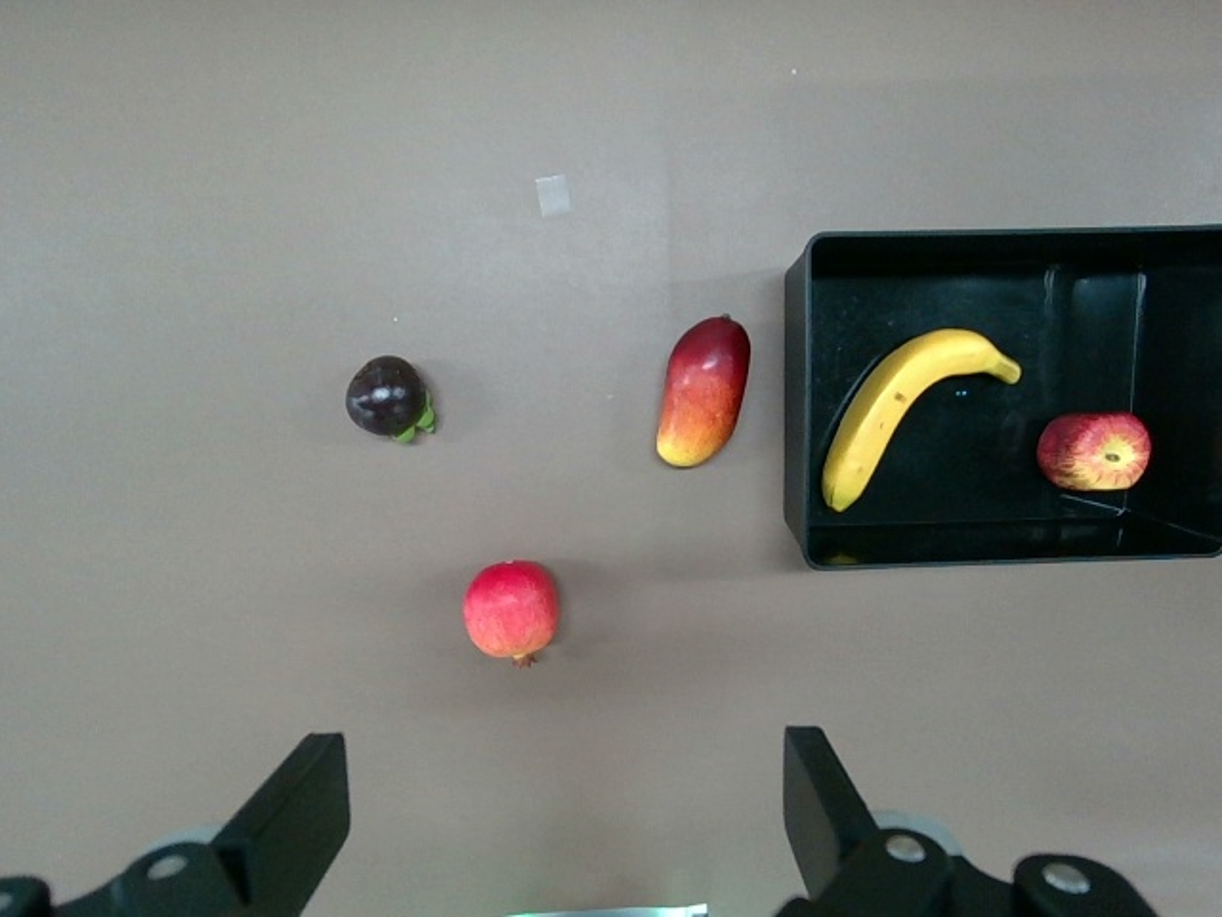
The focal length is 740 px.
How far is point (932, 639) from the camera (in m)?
0.657
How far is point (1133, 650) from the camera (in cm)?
66.2
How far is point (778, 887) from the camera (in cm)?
68.9
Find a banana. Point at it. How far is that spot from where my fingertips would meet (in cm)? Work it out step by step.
Where the fingertips would meet: pixel (570, 746), depth ~ 16.4 cm
Banana: pixel (948, 352), depth ~ 58.4 cm
Ahead = object depth - fingertip depth = 58.4 - 16.4 = 42.0 cm
Right of the fingertips ~ 27.3 cm
Down from the fingertips ~ -15.3 cm
Distance = sqrt(ahead**2 + right**2 + down**2) = sqrt(42.0**2 + 27.3**2 + (-15.3)**2) = 52.4 cm
